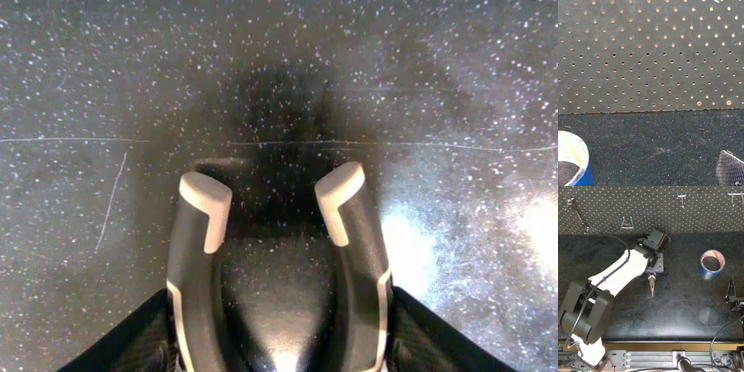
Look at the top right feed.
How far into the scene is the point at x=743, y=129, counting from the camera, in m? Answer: 0.362 m
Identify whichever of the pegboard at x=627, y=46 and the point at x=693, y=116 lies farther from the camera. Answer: the point at x=693, y=116
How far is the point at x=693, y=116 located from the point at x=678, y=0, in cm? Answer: 18.7 cm
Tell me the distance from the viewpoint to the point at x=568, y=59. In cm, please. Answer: 32.8 cm
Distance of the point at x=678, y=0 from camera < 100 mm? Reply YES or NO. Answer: NO
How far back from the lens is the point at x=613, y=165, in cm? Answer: 28.5 cm
